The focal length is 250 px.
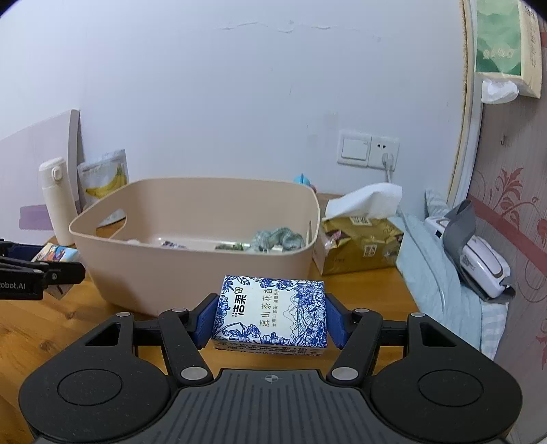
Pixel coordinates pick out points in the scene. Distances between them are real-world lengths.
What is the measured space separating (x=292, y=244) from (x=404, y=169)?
52.4 cm

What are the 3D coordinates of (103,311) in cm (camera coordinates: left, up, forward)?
(22.9, -9.7, 28.3)

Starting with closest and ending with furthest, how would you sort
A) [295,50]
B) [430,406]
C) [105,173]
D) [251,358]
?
[430,406] → [251,358] → [105,173] → [295,50]

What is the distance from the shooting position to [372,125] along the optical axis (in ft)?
1.949

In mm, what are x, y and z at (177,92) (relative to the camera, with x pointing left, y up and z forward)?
(248, 390, 560)

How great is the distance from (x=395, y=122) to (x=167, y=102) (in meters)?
0.618

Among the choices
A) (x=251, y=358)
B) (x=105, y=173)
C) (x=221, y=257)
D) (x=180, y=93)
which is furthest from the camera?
(x=180, y=93)

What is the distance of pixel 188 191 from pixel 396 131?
22.17 inches

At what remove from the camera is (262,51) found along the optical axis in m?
0.507

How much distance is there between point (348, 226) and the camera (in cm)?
36.5

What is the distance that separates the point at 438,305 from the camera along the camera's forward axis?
35.3 cm

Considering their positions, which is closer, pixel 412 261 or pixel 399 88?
pixel 412 261

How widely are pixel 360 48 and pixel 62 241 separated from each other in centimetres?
83.3

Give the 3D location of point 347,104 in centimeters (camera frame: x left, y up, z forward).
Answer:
(-19.5, 35.0, 57.1)

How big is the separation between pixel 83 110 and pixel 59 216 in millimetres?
434

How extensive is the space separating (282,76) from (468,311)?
67.6 centimetres

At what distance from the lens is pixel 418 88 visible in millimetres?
525

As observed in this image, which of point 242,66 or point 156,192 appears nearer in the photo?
point 156,192

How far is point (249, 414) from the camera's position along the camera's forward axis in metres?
0.044

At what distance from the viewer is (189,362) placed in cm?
6.2

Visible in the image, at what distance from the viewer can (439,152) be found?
61.2 cm

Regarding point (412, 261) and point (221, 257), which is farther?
point (412, 261)

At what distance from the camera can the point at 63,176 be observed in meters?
0.360
